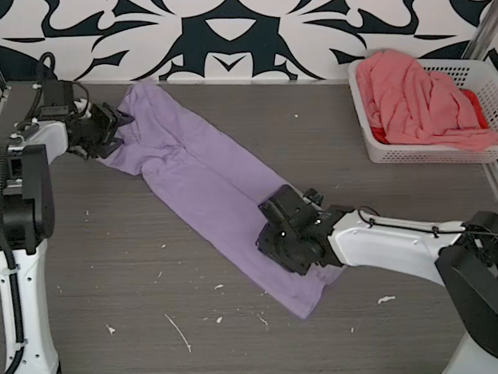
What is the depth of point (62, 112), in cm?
91.0
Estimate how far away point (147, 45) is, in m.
1.189
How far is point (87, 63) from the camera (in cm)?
124.2
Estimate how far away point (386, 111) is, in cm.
110.9
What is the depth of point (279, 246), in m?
0.818
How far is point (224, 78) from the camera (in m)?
1.272
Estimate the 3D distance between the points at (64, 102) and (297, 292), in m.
0.559
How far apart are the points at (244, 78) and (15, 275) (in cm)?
80.1
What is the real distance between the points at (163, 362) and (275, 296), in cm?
22.8
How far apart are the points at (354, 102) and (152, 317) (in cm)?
60.9
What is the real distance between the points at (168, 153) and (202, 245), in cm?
22.3
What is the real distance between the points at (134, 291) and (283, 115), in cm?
53.7
